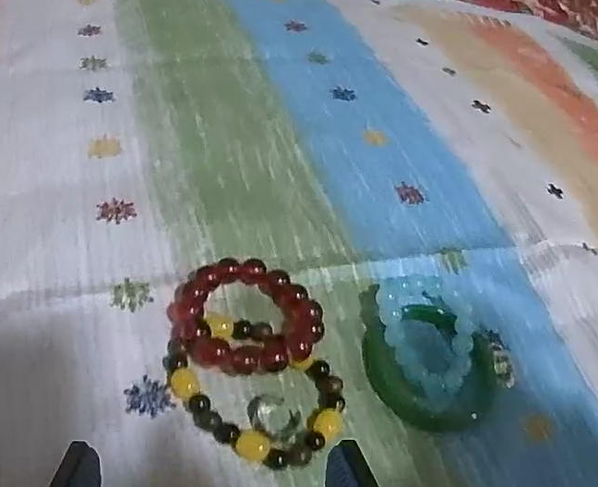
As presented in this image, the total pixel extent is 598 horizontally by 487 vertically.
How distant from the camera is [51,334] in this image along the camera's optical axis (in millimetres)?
241

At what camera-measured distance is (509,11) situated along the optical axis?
2.513 feet

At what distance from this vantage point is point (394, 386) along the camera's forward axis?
0.882ft

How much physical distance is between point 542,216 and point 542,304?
9.2cm

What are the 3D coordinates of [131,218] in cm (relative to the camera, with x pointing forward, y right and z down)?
(30.4, -9.2, -1.5)

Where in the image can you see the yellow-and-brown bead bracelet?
(257, 402)

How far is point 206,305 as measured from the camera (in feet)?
0.903

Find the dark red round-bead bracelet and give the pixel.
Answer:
(248, 314)

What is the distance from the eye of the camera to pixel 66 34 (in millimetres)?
433

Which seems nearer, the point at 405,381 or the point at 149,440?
the point at 149,440

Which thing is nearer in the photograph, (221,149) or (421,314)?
(421,314)

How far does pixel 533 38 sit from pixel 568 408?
0.591 m

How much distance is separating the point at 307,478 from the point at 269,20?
0.431 meters

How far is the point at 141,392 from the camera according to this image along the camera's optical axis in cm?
23.4

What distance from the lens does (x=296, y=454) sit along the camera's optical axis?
0.231 metres

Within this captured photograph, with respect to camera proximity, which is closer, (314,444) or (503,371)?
(314,444)

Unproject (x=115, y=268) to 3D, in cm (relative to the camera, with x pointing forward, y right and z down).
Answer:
(27.8, -9.3, 1.2)

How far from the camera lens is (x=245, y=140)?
377mm

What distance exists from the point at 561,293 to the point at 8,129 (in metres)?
0.379
